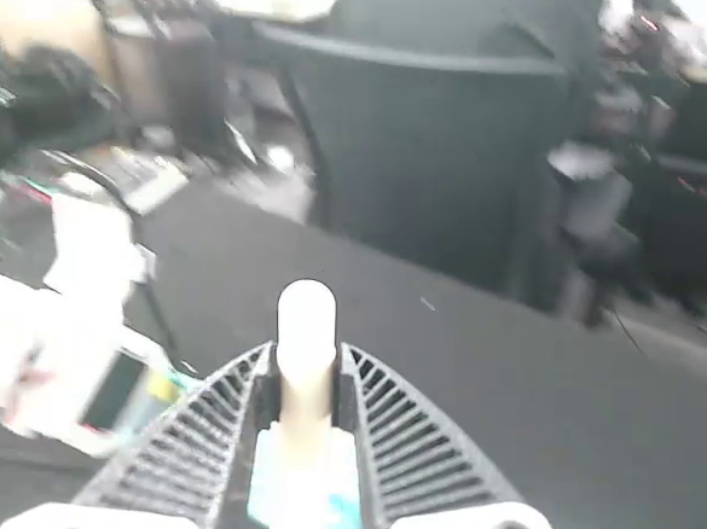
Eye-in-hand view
How far off is pixel 387,298 from whoever took this picture? Roughly is fine.
=> 581 millimeters
Could you figure out which of pixel 169,459 and pixel 535,395 is farther away?
=> pixel 535,395
Checking: how far is pixel 325,146 from my camera right now? Roughly is fine.
=> 828 millimeters
Tell me if pixel 191,285 is beyond 350 millimeters from the camera.
=> yes
Distance from pixel 264,255 to pixel 325,146? Roughly is fine.
=> 244 millimeters
Please tell me the depth of pixel 264,255 as seen from the camera. Roughly is fine.
=> 663 millimeters
